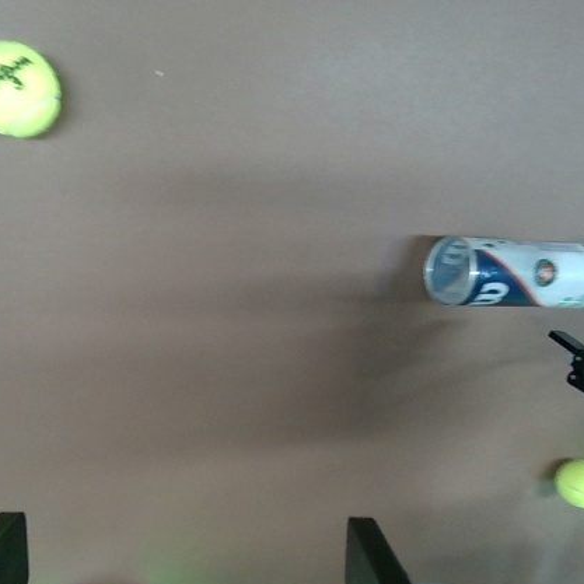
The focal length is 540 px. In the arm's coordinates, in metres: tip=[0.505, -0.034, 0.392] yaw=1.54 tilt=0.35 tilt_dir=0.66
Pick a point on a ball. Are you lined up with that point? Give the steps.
Ball: at (10, 84)
Where the gripper would land: (114, 268)
Offset right in the picture ≈ -0.065 m
Offset up in the picture ≈ 0.158 m
Picture right, in the arm's axes = (cos(yaw), sin(yaw)) = (cos(1.54), sin(1.54)) = (0.031, 1.000)
Picture up, in the arm's axes = (-sin(yaw), cos(yaw)) = (-1.000, 0.031)
Move = offset right × picture right + offset up × picture up = -0.065 × (0.031, 1.000) + 0.158 × (-1.000, 0.031) = (-0.160, -0.060) m
New position = tip + move = (0.505, -0.034) + (-0.160, -0.060) = (0.345, -0.094) m
Distance to move = √((-0.160)² + (-0.060)²) = 0.171 m
Lined up (within 0.02 m)? 0.171 ≥ 0.02, so no
